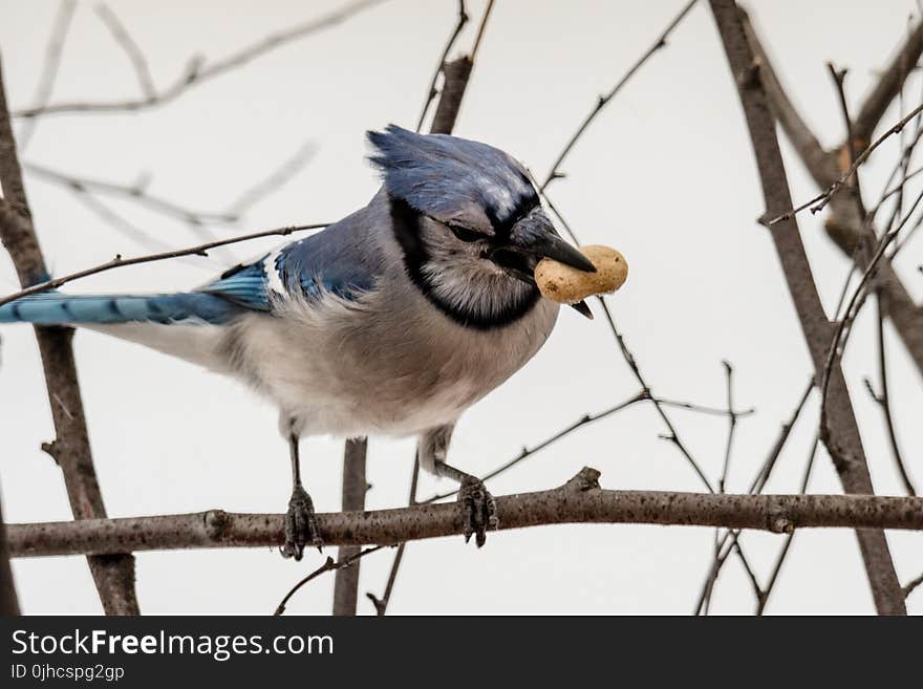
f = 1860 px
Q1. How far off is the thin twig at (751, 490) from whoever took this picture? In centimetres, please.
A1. 61.2

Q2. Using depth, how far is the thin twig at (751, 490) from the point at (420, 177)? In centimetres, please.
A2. 15.2

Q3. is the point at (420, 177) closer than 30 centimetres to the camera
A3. No

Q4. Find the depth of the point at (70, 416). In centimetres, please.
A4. 67.3

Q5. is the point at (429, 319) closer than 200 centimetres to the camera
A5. Yes

